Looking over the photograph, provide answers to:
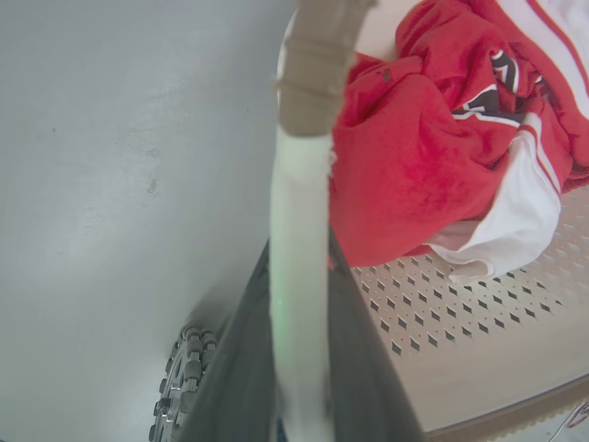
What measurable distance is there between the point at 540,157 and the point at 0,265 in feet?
1.644

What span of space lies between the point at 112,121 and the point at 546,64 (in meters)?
0.334

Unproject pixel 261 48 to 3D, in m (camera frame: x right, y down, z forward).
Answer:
(-0.029, -0.149, 0.257)

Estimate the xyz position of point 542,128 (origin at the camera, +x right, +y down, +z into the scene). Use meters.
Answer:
(0.161, -0.060, 0.182)

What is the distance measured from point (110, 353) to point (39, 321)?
8.7 cm

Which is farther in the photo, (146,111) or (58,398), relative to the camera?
(58,398)

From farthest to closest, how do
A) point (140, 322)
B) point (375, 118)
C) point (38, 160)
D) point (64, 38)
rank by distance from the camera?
point (140, 322)
point (38, 160)
point (64, 38)
point (375, 118)

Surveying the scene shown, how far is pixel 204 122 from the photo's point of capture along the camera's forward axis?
10.94 inches

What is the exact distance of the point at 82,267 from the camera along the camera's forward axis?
13.00 inches

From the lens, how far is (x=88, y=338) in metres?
0.371

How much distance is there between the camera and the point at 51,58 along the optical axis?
0.805ft

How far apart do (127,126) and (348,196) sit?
215mm

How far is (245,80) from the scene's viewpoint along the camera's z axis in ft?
0.876

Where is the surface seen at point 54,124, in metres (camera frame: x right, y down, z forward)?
(-0.212, -0.085, 0.268)

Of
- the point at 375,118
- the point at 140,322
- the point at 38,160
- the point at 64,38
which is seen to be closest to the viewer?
the point at 375,118

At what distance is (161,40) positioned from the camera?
24.8 cm

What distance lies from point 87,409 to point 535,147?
1.943 ft

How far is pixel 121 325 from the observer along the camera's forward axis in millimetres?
367

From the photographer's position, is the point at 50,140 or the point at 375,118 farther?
the point at 50,140

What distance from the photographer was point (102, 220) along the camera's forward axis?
30.9 centimetres

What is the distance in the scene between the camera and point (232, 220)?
0.325m

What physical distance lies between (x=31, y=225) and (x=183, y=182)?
0.528 feet

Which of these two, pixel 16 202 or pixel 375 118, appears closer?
pixel 375 118
